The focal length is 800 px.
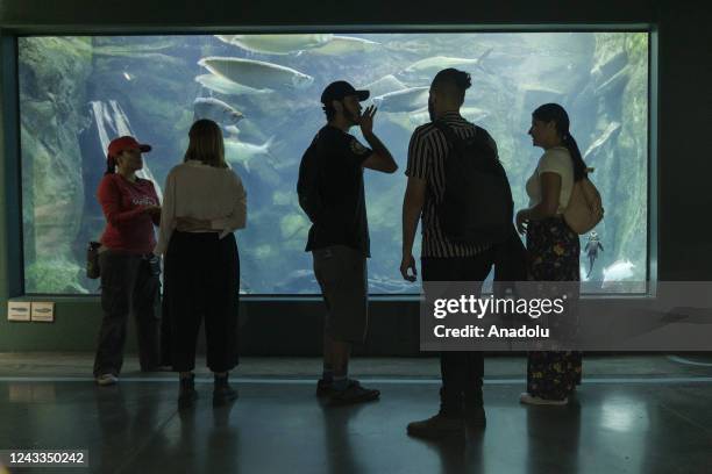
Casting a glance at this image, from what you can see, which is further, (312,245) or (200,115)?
(200,115)

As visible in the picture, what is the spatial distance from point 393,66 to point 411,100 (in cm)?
31

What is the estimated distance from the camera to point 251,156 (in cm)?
662

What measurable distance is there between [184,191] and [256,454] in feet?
5.25

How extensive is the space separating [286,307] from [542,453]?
9.44ft

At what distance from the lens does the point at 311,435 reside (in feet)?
13.5

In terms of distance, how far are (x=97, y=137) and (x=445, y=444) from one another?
13.5ft

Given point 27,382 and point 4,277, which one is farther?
point 4,277

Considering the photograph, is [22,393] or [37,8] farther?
[37,8]

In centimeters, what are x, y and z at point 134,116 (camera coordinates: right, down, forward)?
(-183, -99, 659)

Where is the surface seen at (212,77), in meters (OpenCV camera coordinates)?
(-1.18, -1.31, 6.54)

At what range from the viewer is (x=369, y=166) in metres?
4.61

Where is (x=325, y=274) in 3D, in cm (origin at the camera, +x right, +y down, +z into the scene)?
(-18, 22, 467)

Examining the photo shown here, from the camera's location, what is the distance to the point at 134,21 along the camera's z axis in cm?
613

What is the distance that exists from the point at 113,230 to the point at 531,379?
9.34 feet

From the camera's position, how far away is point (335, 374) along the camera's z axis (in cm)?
477

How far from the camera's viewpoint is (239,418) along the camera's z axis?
14.5 feet

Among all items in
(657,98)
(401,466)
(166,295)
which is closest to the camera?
(401,466)

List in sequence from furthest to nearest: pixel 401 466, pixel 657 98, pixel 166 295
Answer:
1. pixel 657 98
2. pixel 166 295
3. pixel 401 466

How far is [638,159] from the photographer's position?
6.36 meters

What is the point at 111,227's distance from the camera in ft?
17.4

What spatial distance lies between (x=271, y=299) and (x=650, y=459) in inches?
133

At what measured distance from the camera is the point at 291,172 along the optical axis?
21.9 feet
